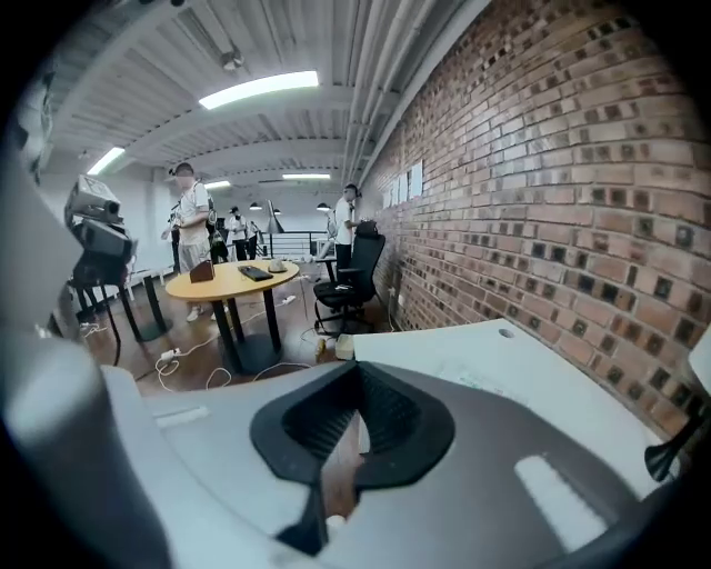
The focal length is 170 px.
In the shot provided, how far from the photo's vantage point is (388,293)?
81.02 inches

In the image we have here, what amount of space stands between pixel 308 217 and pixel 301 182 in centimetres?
101.0

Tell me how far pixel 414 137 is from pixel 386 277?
5.160 feet

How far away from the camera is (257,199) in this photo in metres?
4.33

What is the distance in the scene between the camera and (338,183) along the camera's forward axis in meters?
4.32

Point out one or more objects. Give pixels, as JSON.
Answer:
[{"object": "office chair", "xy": [349, 279]}]

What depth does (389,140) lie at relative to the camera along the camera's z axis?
5.990ft

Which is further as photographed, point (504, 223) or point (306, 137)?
point (306, 137)

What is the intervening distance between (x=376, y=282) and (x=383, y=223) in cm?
94.6

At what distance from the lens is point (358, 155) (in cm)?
282.6

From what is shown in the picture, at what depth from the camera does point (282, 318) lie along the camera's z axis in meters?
1.88

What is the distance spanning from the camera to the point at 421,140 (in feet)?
3.50

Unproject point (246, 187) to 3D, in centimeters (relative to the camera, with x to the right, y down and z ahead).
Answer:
(-344.3, -280.5, 414.3)

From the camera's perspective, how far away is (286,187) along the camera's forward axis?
4249 mm

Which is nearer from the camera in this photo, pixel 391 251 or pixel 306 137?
pixel 391 251

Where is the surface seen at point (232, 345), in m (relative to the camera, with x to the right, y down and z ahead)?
(-0.919, 0.475, 1.001)

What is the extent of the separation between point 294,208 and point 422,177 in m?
4.21

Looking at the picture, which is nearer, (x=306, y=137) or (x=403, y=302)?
(x=403, y=302)
